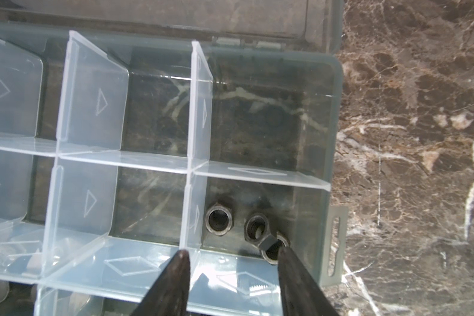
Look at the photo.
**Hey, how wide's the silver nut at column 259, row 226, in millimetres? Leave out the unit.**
26

